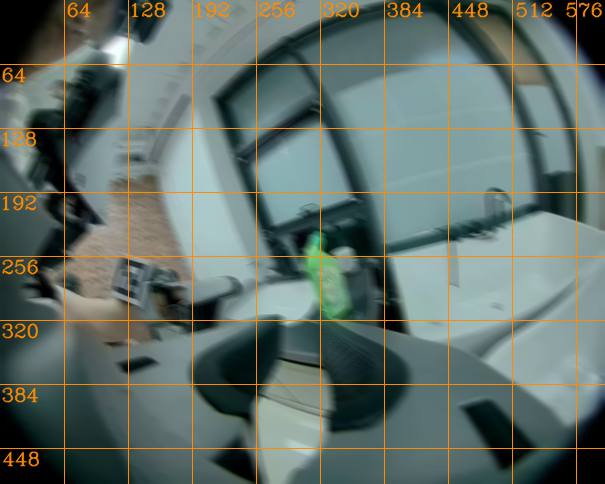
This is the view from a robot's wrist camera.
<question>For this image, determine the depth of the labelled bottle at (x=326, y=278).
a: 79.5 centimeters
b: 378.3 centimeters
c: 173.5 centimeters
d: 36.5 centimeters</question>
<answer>d</answer>
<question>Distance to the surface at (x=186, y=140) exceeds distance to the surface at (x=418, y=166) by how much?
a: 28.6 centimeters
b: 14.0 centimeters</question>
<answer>a</answer>
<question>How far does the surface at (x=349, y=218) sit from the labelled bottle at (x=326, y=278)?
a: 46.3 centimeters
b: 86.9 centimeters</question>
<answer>b</answer>
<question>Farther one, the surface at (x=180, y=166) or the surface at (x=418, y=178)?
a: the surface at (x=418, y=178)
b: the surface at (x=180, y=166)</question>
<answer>b</answer>
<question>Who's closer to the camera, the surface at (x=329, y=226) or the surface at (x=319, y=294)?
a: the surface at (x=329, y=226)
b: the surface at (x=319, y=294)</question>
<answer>b</answer>
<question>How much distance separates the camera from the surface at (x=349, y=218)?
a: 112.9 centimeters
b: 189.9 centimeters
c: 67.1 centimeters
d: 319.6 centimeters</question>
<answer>a</answer>
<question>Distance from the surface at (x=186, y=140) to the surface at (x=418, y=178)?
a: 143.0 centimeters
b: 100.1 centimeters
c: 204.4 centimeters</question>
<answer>c</answer>
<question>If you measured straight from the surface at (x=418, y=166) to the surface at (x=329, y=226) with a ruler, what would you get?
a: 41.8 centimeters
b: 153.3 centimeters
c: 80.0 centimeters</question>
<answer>c</answer>
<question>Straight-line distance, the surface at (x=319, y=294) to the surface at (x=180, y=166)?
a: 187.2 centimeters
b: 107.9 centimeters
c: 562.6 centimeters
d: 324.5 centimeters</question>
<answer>a</answer>
